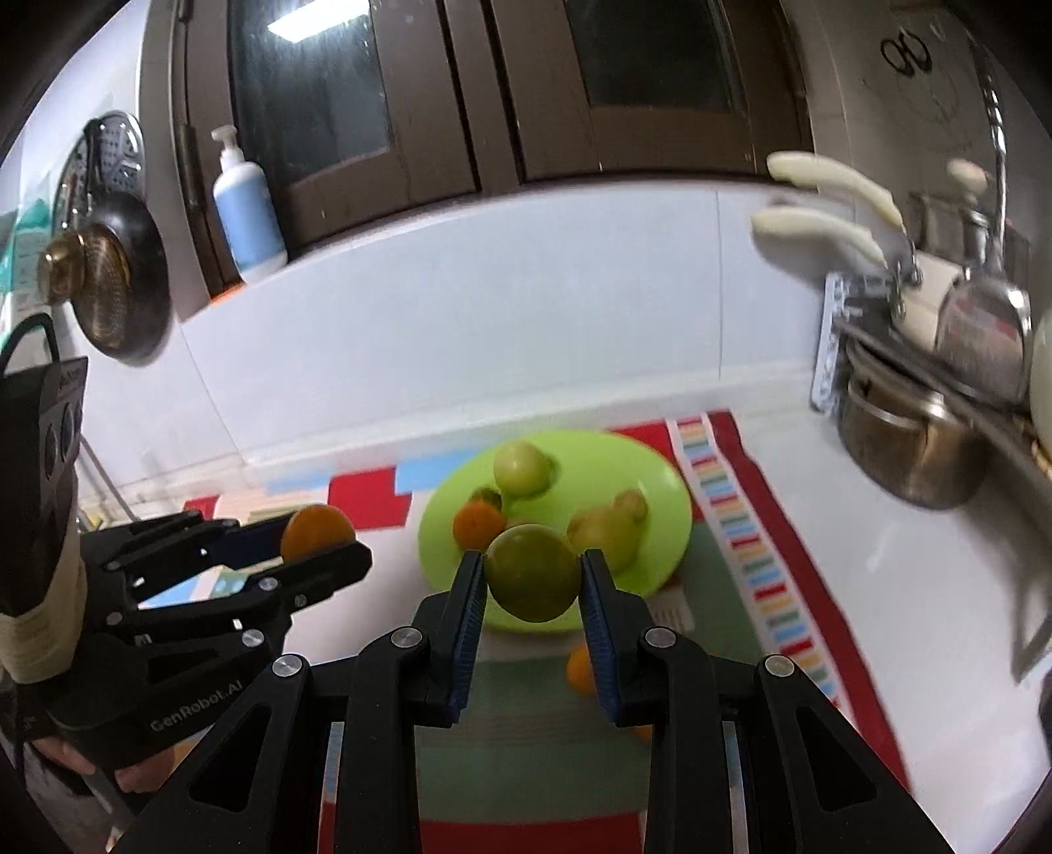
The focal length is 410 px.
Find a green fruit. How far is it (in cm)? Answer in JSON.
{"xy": [531, 567], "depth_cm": 10.6}
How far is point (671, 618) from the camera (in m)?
0.242
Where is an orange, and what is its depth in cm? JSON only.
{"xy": [315, 529], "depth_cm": 14.3}
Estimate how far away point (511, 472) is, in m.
0.343
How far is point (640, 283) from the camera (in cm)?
34.3
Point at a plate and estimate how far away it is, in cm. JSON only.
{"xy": [597, 466], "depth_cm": 36.7}
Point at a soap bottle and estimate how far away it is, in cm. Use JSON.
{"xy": [254, 238], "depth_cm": 29.6}
